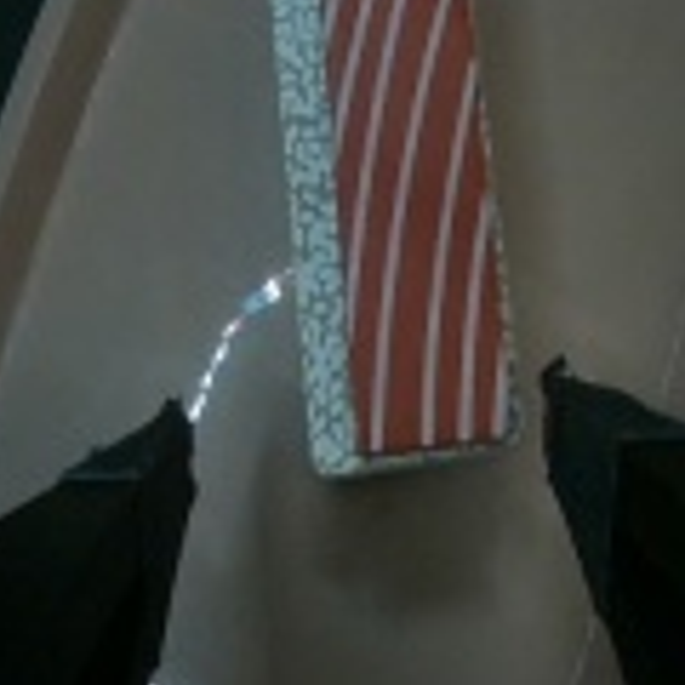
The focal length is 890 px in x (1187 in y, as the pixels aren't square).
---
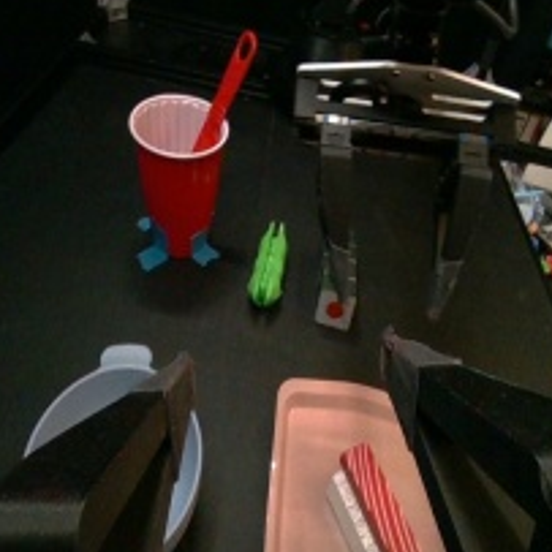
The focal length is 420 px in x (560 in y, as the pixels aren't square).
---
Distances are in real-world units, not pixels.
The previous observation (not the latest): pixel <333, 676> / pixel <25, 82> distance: 11.3 cm
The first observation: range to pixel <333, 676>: 17.9 cm
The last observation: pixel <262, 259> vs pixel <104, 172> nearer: pixel <262, 259>
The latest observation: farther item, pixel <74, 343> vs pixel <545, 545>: pixel <74, 343>
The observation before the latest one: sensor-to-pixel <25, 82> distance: 18.6 cm
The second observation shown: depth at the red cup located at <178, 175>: 43.7 cm
